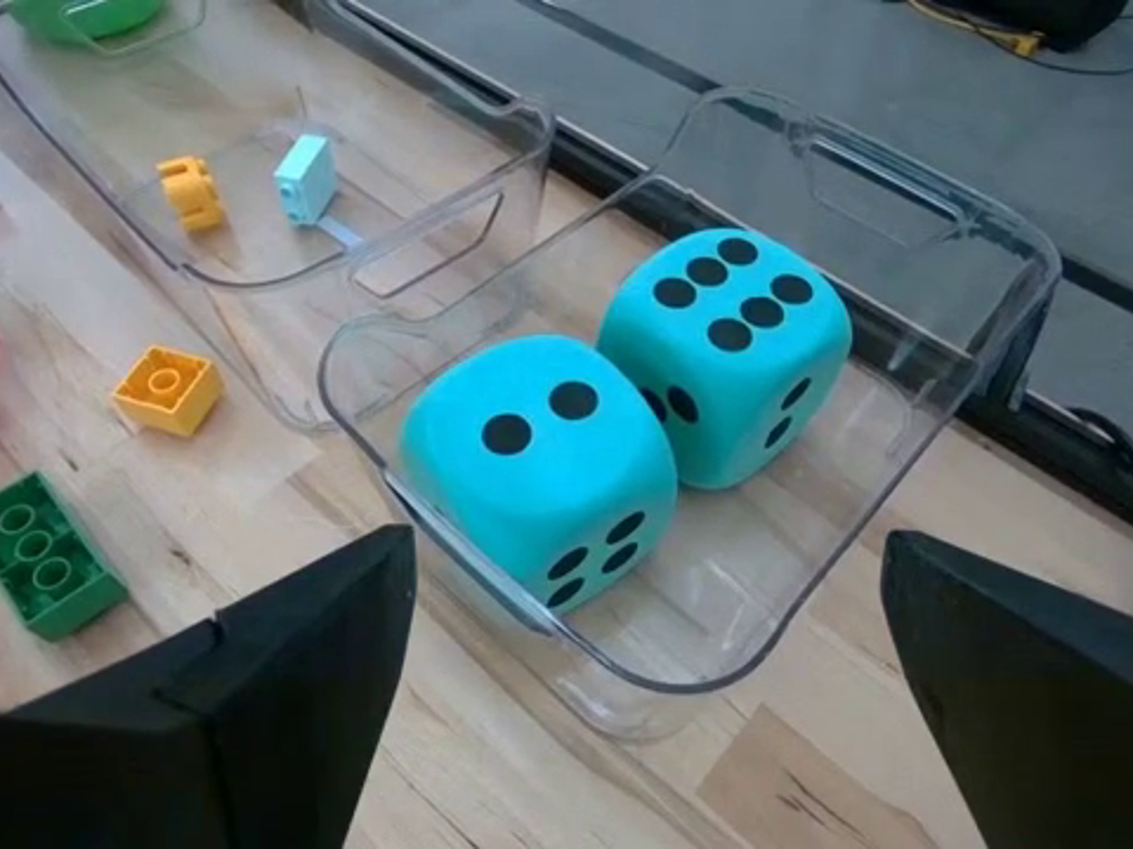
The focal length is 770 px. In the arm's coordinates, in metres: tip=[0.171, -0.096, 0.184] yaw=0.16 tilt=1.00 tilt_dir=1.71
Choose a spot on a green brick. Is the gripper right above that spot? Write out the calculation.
Green brick: pixel (57, 581)
Spot straight below the gripper: (586, 821)
Offset right in the picture ≈ -0.206 m
Offset up in the picture ≈ 0.077 m
Picture right, in the arm's axes = (cos(yaw), sin(yaw)) = (cos(0.16), sin(0.16)) = (0.987, 0.159)
Picture up, in the arm's axes = (-sin(yaw), cos(yaw)) = (-0.159, 0.987)
Move = offset right · picture right + offset up · picture up = -0.206 · (0.987, 0.159) + 0.077 · (-0.159, 0.987) = (-0.216, 0.043) m
New position = tip + move = (0.171, -0.096) + (-0.216, 0.043) = (-0.045, -0.053) m
Distance to move = √((-0.216)² + 0.043²) = 0.220 m
Lined up (within 0.02 m)? 0.220 ≥ 0.02, so no
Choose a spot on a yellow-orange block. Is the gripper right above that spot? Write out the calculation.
Yellow-orange block: pixel (168, 392)
Spot straight below the gripper: (586, 821)
Offset right in the picture ≈ -0.192 m
Offset up in the picture ≈ 0.169 m
Picture right, in the arm's axes = (cos(yaw), sin(yaw)) = (cos(0.16), sin(0.16)) = (0.987, 0.159)
Picture up, in the arm's axes = (-sin(yaw), cos(yaw)) = (-0.159, 0.987)
Move = offset right · picture right + offset up · picture up = -0.192 · (0.987, 0.159) + 0.169 · (-0.159, 0.987) = (-0.216, 0.136) m
New position = tip + move = (0.171, -0.096) + (-0.216, 0.136) = (-0.045, 0.040) m
Distance to move = √((-0.216)² + 0.136²) = 0.255 m
Lined up (within 0.02 m)? 0.255 ≥ 0.02, so no
